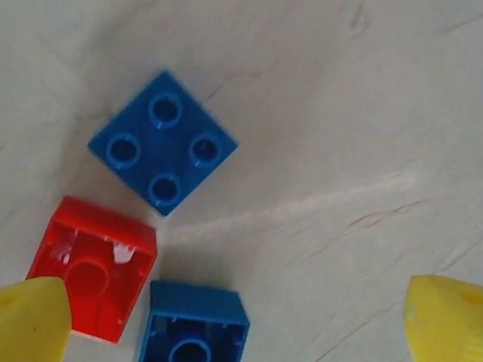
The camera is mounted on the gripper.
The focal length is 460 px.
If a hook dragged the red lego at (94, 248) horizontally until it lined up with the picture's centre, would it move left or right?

Right.

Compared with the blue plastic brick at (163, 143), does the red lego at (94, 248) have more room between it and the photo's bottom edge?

No.

